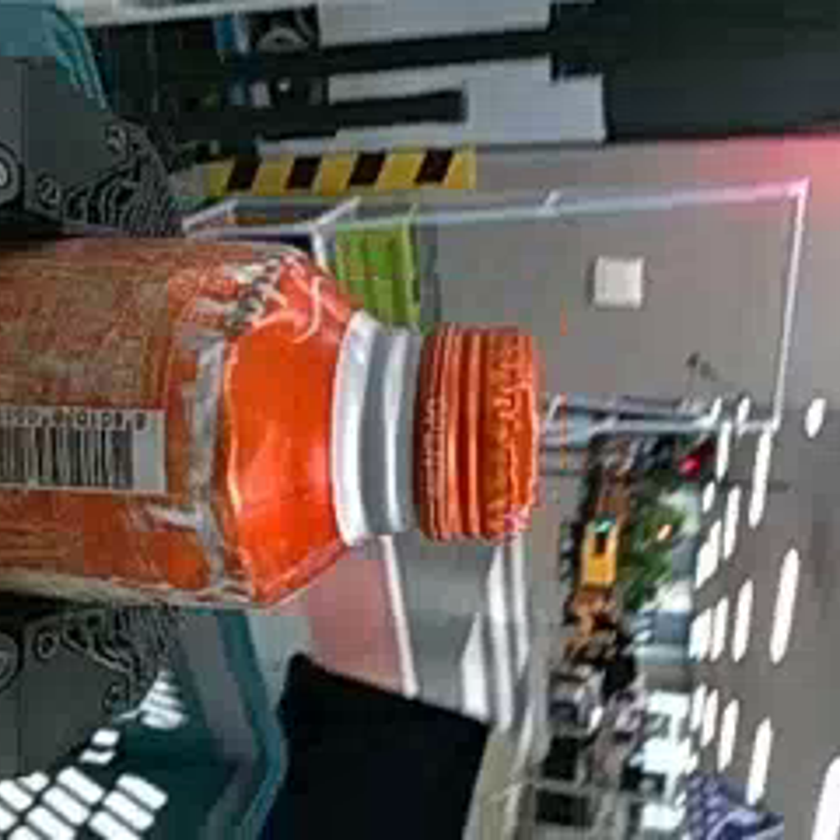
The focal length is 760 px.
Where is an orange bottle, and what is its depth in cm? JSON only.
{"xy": [134, 428], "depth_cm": 12.2}
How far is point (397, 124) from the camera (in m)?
1.524
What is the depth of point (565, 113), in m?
1.903
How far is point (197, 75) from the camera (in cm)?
128.0
